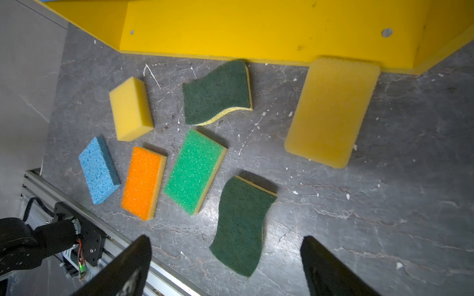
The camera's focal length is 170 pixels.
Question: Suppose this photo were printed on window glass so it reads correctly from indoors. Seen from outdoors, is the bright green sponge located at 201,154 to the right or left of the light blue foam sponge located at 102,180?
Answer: Left.

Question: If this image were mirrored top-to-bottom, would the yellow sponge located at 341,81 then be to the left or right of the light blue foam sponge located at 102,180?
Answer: Right.

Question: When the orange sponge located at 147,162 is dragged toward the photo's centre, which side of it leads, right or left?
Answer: Right.

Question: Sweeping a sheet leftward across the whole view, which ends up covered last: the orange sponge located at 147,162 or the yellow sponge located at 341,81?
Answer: The orange sponge.

